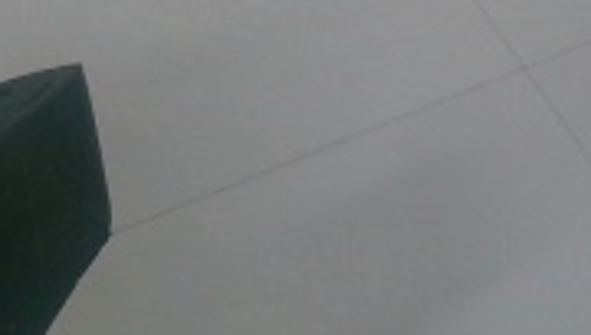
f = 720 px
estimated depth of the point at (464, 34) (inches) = 9.0
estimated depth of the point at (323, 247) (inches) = 7.5
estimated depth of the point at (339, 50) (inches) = 8.7
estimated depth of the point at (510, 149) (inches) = 8.2
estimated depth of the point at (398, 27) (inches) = 9.0
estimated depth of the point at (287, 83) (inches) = 8.4
